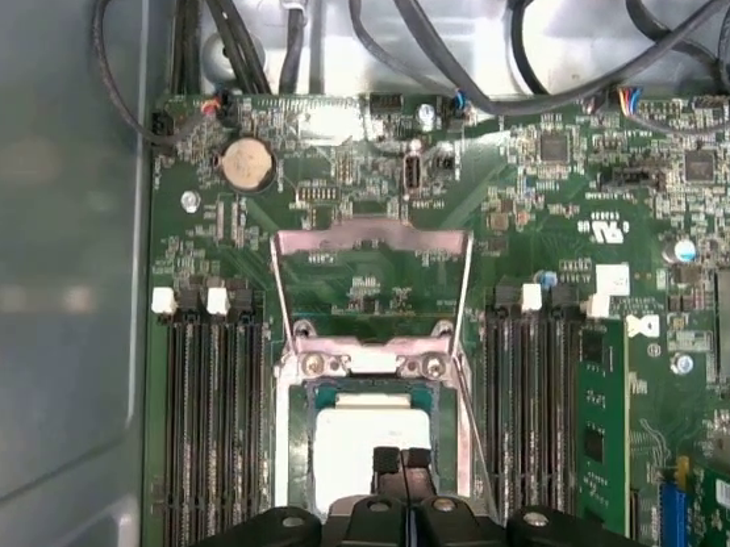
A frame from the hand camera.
> How far back from the lens is the green motherboard at column 349, row 209?
Options: 329 millimetres | 208 millimetres
208 millimetres
> Which is closest to the camera between the point at column 180, row 74 and the point at column 119, row 44?
Options: the point at column 180, row 74 | the point at column 119, row 44
the point at column 119, row 44
> Distance of the cpu cover at column 370, row 242 from the lens?
Options: 207 millimetres | 325 millimetres
207 millimetres
> Find the real distance, not the image one, between the point at column 251, row 104 and the cpu cover at column 370, row 242.
Options: 756 millimetres | 74 millimetres | 161 millimetres | 349 millimetres
74 millimetres
> When you look at this photo, can you tell me which of the two, the point at column 86, row 295 or the point at column 303, row 21, is positioned farther away from the camera that took it?
Options: the point at column 86, row 295 | the point at column 303, row 21
the point at column 303, row 21
> How far is the point at column 728, row 19 from where the picture was taken?
Options: 366 millimetres | 197 millimetres
197 millimetres
> So how far away from us is the point at column 703, row 358 in this picture?
Options: 202 millimetres | 115 millimetres | 354 millimetres | 623 millimetres
202 millimetres
